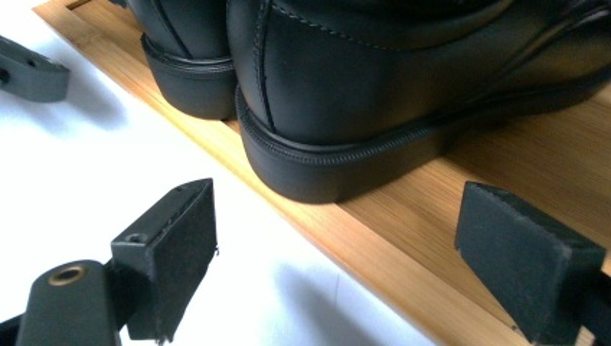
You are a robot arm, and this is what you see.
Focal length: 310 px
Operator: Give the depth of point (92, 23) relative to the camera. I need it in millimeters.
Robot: 248 mm or so.
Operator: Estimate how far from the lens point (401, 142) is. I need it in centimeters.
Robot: I'd say 13 cm.
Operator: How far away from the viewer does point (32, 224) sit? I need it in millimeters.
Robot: Roughly 162 mm from the viewpoint.
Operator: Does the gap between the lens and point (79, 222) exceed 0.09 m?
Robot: yep
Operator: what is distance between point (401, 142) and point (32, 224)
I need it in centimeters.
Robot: Approximately 19 cm.
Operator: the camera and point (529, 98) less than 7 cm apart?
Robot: nope
